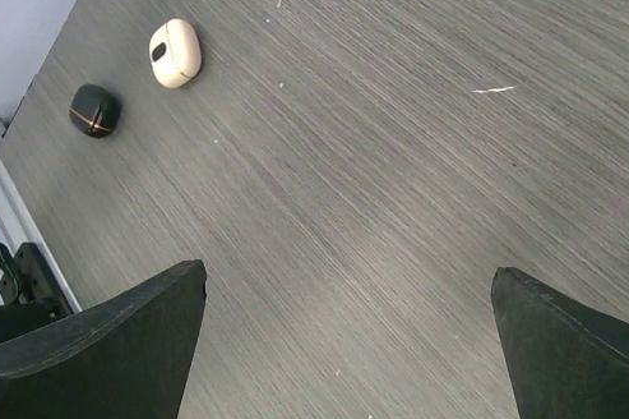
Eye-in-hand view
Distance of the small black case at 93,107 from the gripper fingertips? It measures 39.3 cm.
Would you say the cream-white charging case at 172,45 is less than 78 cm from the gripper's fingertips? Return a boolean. true
